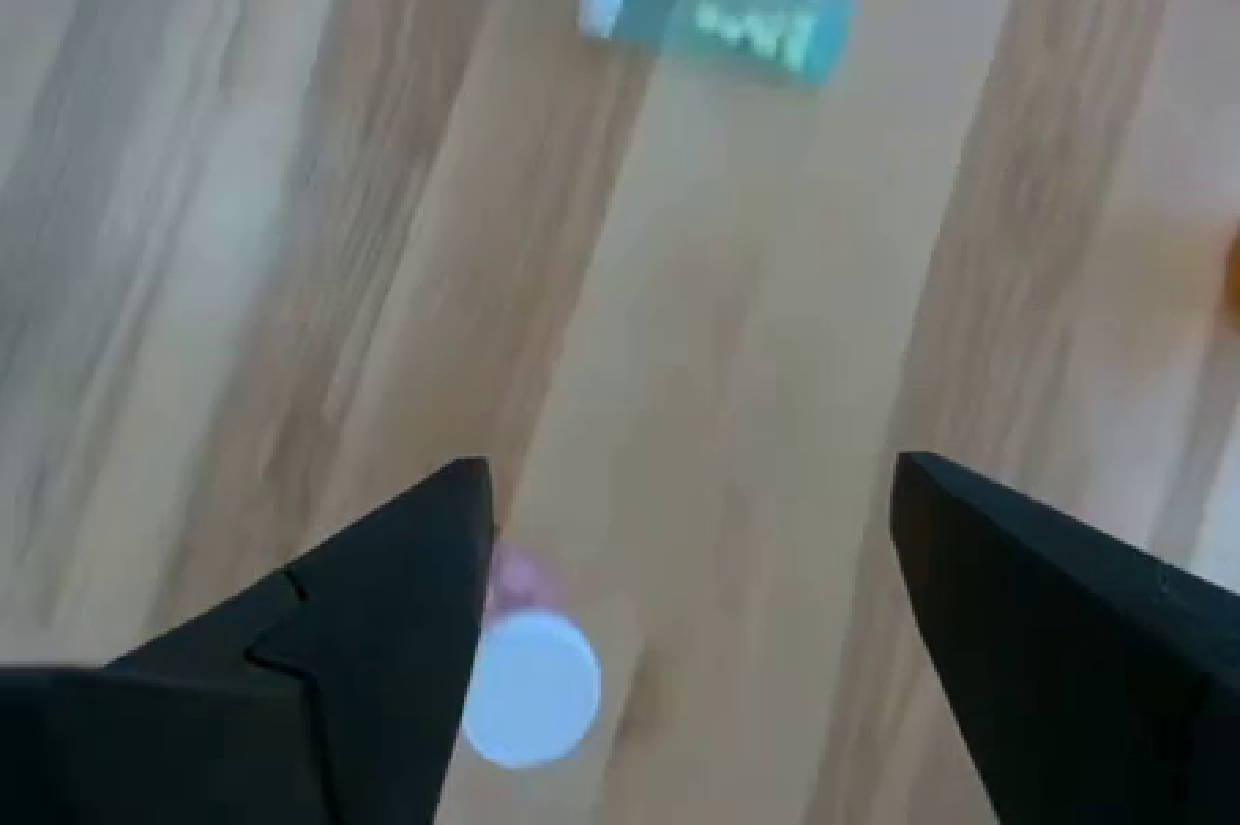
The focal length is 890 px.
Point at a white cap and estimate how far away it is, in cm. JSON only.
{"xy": [531, 711], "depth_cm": 15.8}
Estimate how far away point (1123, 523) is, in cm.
25.1
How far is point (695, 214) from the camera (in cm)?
22.6
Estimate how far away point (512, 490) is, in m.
0.219
